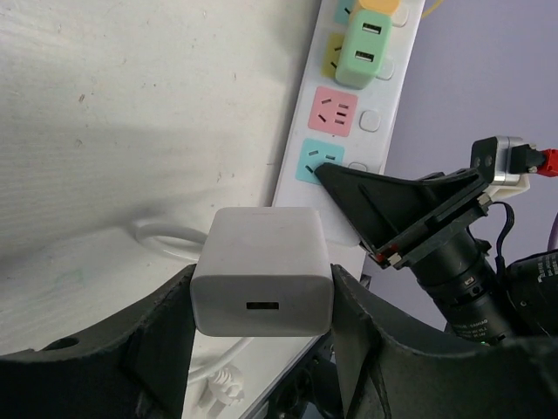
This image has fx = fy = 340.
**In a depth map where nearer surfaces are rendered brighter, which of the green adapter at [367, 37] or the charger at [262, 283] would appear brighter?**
the charger

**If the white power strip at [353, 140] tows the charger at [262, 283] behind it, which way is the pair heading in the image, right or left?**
right

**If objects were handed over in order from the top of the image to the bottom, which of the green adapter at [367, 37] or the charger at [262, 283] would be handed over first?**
the green adapter

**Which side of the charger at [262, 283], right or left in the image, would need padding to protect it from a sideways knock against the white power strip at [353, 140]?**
right

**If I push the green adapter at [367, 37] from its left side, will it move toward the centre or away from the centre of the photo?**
away from the centre

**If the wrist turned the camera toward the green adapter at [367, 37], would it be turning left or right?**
right

